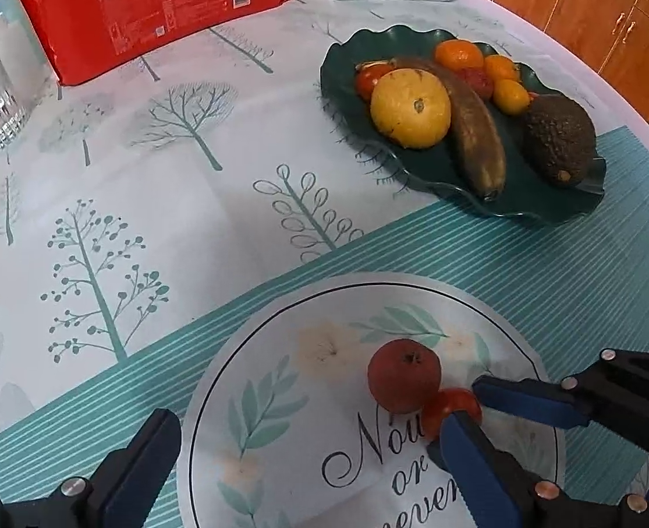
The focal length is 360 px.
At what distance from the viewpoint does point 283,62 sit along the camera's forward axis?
0.292 meters

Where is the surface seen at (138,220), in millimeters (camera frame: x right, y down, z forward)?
(-114, -31, 202)

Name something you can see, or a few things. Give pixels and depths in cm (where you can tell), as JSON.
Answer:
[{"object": "dark green wavy plate", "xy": [530, 196], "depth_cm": 22.0}, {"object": "white flowered plate", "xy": [249, 505], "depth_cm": 13.1}, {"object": "small red tomato", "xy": [448, 406]}, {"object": "dark red round fruit", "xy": [403, 374], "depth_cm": 14.1}]

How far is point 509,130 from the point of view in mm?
255

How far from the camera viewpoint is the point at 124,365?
0.159m

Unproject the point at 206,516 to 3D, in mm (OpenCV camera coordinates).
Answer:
(-54, 113, 127)

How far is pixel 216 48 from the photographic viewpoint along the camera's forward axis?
30.9 centimetres

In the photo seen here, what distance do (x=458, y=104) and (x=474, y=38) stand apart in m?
0.252

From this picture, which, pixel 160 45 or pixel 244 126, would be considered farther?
pixel 160 45

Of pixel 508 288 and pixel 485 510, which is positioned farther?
pixel 508 288

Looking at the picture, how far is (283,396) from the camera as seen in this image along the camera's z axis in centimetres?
15.7

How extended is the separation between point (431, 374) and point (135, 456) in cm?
11.8

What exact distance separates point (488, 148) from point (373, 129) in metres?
0.073

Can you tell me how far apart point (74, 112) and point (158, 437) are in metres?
0.329

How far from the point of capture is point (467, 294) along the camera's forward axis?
0.620ft

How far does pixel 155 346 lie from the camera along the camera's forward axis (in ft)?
0.540

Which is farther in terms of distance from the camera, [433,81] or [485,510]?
[433,81]

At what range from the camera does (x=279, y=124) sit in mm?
246
